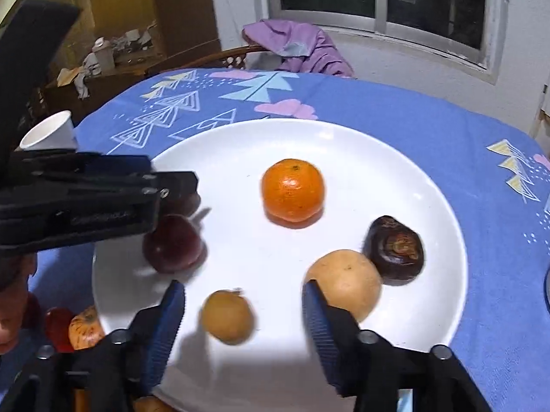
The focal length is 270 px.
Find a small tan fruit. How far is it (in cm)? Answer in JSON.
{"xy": [228, 317], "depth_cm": 12.9}
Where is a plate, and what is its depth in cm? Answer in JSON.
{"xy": [287, 124], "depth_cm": 24.9}
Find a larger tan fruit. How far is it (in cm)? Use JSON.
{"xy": [344, 282], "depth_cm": 12.8}
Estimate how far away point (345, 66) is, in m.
0.72
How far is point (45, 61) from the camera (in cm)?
6.5
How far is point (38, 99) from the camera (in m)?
1.23
